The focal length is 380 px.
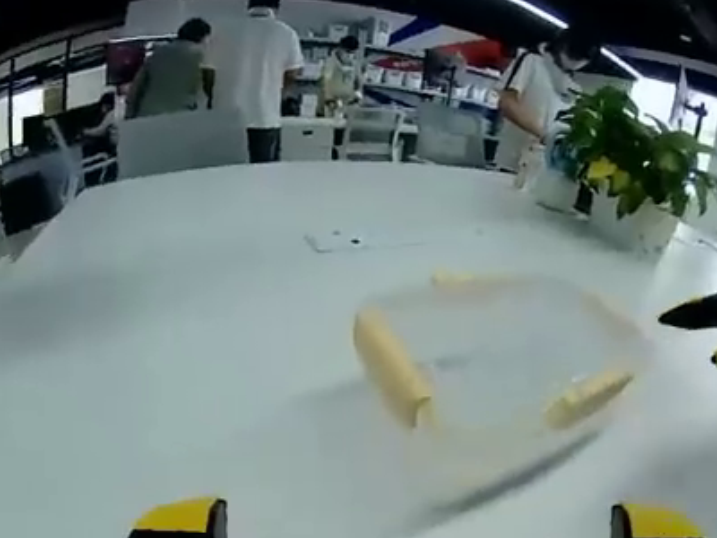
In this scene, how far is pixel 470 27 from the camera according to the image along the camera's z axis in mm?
4934

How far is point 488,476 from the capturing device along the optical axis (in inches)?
7.18

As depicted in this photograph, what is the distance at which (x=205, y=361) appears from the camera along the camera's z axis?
26.2 cm

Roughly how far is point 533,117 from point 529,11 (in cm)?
468.4

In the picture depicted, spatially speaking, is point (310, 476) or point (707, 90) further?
point (707, 90)

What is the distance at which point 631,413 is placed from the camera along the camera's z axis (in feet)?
0.74

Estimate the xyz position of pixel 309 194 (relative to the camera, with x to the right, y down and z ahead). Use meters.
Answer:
(-0.093, -0.138, 0.693)

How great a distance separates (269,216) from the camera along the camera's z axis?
0.57 m

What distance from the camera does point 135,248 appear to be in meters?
0.45

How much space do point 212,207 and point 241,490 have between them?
1.720ft

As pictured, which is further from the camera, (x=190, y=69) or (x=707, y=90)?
(x=707, y=90)

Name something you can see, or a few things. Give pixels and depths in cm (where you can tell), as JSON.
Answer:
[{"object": "white table", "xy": [178, 336], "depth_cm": 28.6}, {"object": "potted plant", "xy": [630, 156], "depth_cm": 57.8}, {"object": "small paper", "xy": [336, 239], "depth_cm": 49.4}, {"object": "clear plastic food container", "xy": [492, 368]}]

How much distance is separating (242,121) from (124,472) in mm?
1335

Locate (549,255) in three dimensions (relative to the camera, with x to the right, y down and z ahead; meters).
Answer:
(0.287, -0.028, 0.528)

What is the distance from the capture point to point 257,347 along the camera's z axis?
28.2cm

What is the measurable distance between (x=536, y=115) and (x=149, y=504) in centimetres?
160.1

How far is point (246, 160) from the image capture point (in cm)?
131.6

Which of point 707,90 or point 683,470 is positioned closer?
point 683,470
